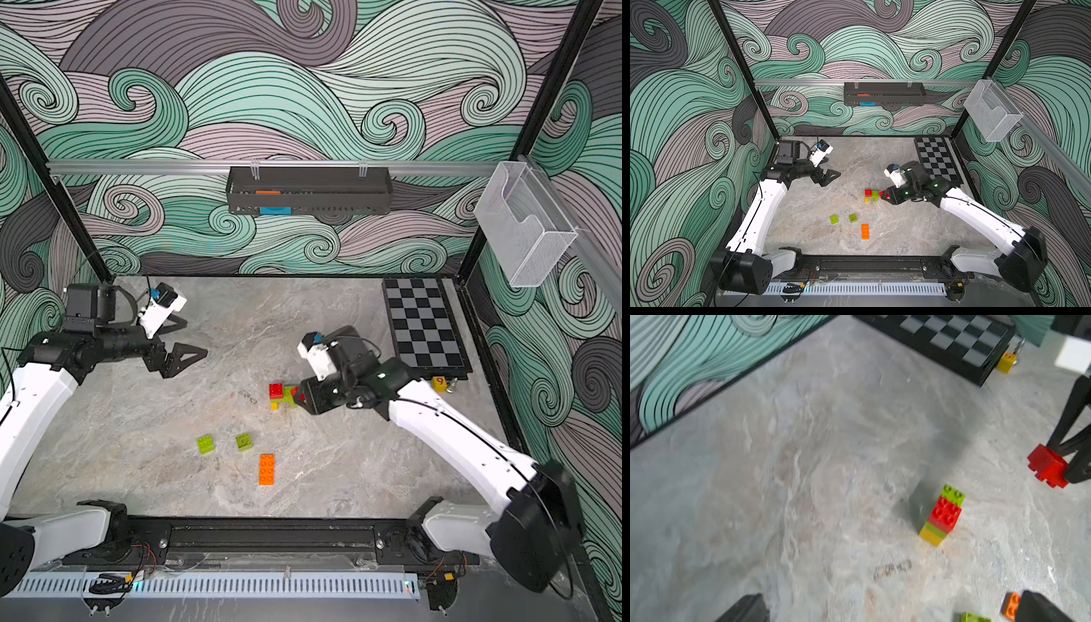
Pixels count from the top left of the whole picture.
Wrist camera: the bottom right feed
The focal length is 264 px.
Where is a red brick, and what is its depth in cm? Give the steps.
Location: (1043, 460)
Opposite edges: (1040, 481), (1057, 455)
Apparent size = sqrt((1057 - 1040)**2 + (481 - 455)**2) = 31 px
Actual size ~ 3.0 cm
Depth = focal length * actual size / apparent size = 264 * 3.0 / 31 = 25.5 cm
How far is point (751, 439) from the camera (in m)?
0.452
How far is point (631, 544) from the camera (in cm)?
35.3
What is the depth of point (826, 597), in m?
0.342
